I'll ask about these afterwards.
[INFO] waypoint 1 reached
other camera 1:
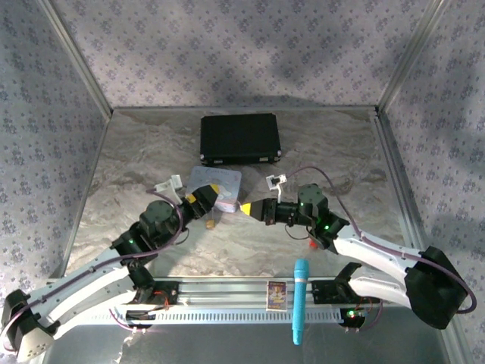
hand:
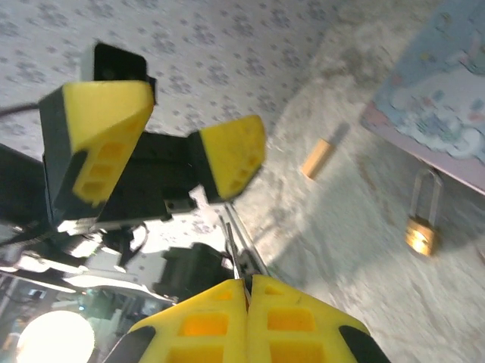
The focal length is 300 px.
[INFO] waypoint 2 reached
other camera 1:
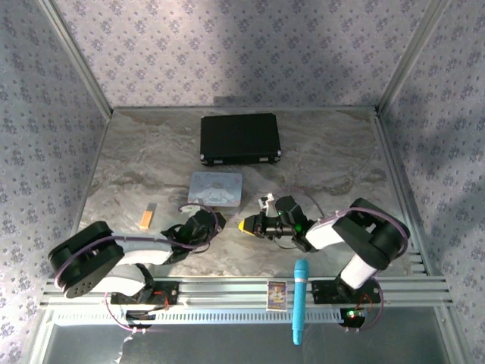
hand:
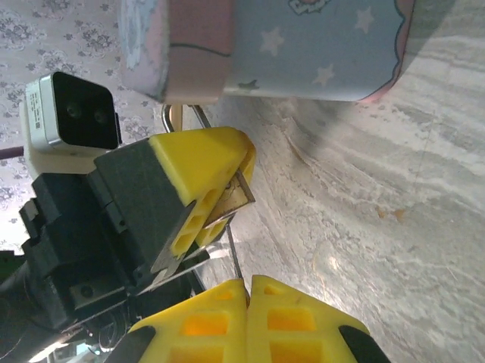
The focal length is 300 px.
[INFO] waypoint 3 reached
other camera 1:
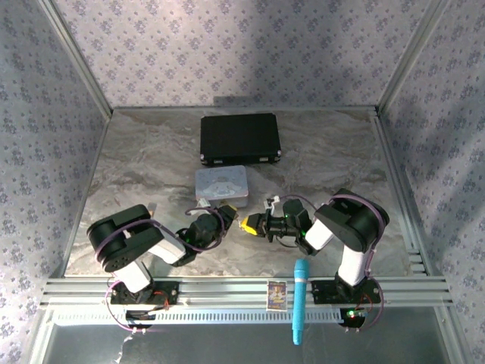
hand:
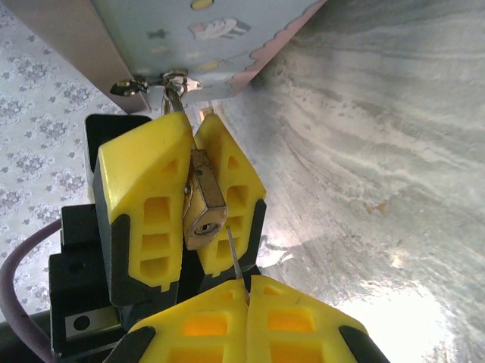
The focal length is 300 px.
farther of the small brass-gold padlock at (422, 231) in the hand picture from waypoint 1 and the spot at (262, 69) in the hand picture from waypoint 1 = spot at (262, 69) in the hand picture from waypoint 1
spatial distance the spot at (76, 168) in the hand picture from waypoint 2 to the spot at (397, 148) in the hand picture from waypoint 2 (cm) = 17
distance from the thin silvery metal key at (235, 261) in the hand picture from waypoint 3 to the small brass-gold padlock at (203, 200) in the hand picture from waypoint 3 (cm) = 3
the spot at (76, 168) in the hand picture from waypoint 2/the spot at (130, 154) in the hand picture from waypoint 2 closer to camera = spot at (130, 154) in the hand picture from waypoint 2
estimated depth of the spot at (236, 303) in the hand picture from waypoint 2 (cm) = 7
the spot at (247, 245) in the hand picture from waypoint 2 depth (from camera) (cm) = 22
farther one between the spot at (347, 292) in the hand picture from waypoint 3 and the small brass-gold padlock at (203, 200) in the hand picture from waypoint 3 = spot at (347, 292) in the hand picture from waypoint 3
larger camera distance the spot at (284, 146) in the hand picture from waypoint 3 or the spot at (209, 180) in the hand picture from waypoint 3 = spot at (284, 146) in the hand picture from waypoint 3
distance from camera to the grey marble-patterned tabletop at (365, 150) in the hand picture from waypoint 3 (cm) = 10
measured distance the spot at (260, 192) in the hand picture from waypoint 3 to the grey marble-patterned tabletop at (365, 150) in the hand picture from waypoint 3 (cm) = 4
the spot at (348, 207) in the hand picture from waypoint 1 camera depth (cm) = 37
